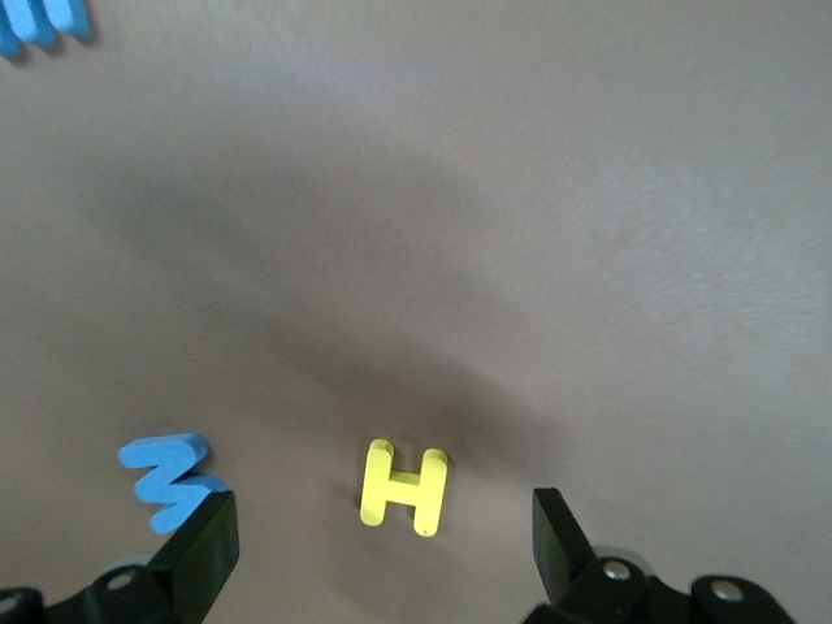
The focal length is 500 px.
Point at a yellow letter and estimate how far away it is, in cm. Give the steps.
Location: (385, 484)
Edges: (364, 480), (442, 494)
Apparent span = √((442 - 364)² + (494 - 480)²) = 79 px
True span ≈ 2.9 cm
Depth = focal length · true span / apparent span = 500 · 2.9 / 79 = 18.4 cm
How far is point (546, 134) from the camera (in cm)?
16.1
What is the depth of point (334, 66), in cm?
16.4
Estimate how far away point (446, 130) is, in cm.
16.4
